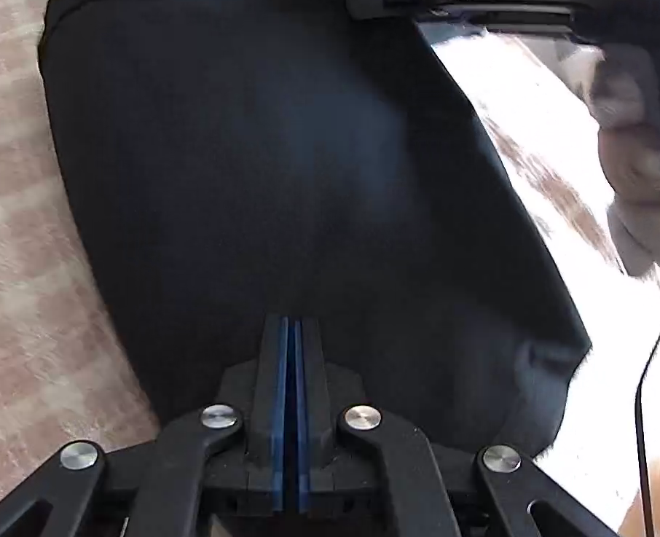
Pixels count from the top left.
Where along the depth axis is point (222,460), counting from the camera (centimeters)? 7.2
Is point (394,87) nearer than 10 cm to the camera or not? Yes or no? no
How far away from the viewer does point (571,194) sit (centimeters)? 29.7
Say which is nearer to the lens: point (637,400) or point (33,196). point (33,196)
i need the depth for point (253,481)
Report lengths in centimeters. 6.8
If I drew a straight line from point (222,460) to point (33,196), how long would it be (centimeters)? 14.1
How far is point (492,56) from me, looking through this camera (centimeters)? 37.5
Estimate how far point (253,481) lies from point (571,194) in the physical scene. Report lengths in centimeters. 31.3
